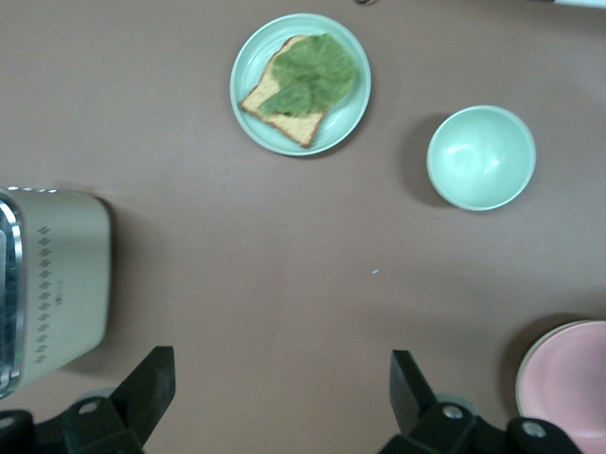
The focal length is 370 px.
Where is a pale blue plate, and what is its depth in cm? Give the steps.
Pixel: (344, 117)
Edges: (230, 84), (370, 84)
Span in the image = 370 − 230 = 140 px
True span ≈ 20.2 cm
Distance = focal length × true span / span in the image = 370 × 20.2 / 140 = 53.4 cm
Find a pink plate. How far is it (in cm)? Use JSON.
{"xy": [561, 387], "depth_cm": 51.3}
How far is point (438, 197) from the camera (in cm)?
53.5
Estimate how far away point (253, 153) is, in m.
0.553
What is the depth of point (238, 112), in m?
0.535
